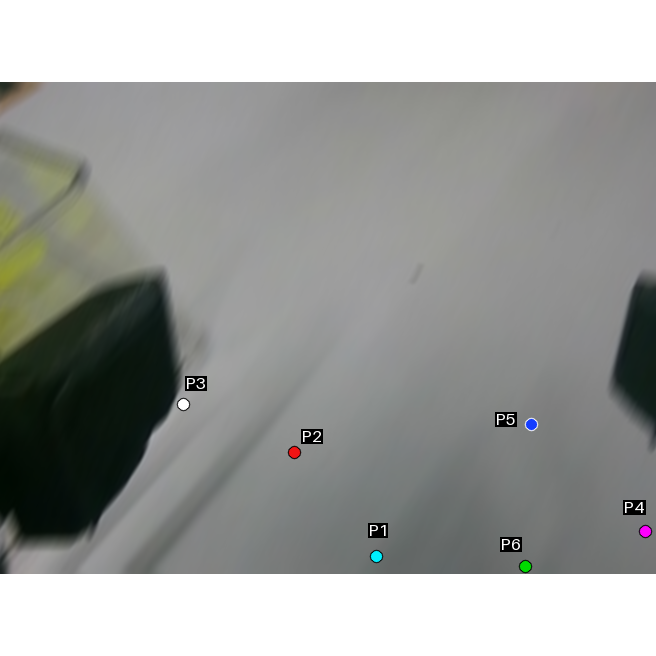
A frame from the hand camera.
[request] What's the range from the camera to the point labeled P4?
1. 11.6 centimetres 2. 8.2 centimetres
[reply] 1. 11.6 centimetres
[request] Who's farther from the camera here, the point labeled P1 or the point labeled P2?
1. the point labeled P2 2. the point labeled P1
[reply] 1. the point labeled P2
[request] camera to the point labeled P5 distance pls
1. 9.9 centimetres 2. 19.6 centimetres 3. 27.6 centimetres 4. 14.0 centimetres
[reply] 4. 14.0 centimetres
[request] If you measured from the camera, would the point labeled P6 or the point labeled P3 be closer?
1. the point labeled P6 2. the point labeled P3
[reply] 1. the point labeled P6
